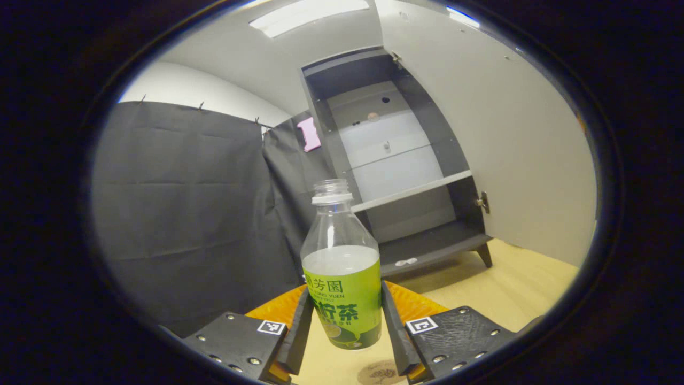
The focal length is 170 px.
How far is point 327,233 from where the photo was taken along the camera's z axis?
0.11 meters

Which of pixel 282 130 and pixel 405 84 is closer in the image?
pixel 405 84

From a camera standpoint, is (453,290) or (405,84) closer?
(453,290)

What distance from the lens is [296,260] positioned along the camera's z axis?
1.12 m

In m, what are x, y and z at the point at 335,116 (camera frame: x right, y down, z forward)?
(-0.026, -0.442, 0.762)

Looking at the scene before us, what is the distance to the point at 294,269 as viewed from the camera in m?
1.05

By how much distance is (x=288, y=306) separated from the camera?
9.4 centimetres

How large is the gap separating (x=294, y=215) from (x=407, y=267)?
0.90 m

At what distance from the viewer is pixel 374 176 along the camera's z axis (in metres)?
0.70

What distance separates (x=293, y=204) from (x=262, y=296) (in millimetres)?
737

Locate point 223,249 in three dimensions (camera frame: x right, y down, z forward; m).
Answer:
(-0.657, 0.346, 0.738)

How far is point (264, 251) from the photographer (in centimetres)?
95.5

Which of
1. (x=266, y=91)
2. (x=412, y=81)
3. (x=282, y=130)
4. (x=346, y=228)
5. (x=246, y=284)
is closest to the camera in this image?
(x=346, y=228)

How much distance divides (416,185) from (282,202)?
90.1 centimetres

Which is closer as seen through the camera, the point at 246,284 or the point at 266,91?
the point at 246,284

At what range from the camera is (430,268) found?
0.55 meters

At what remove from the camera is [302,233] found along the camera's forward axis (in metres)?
1.10

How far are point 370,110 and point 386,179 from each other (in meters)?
0.39

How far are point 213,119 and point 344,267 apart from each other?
149.6 centimetres

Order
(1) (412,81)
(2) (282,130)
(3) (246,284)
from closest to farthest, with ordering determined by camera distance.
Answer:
(1) (412,81) → (3) (246,284) → (2) (282,130)

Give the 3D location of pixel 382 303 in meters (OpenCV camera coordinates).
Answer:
(0.033, 0.099, 0.109)

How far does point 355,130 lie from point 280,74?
235.6 centimetres

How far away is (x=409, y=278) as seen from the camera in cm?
54.3
